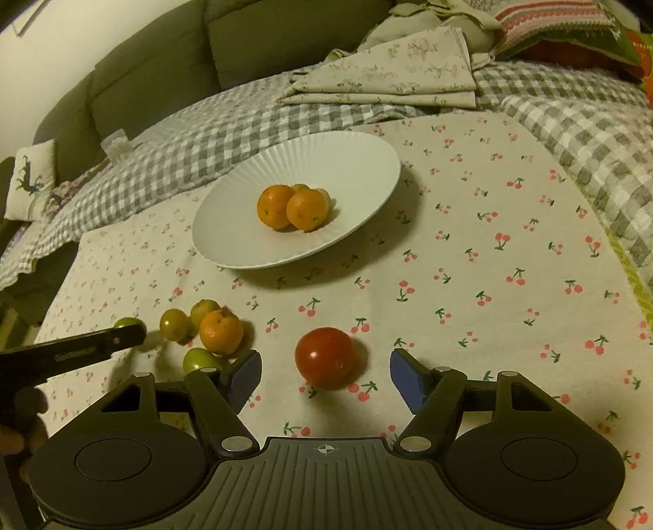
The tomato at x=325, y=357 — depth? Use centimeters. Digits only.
17.2
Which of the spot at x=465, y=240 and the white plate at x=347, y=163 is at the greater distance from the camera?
white plate at x=347, y=163
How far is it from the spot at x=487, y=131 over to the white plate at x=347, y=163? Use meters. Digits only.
0.169
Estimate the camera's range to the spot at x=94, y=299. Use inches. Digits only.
13.8
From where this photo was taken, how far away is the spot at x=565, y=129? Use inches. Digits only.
8.3
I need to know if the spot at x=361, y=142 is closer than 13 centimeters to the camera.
no
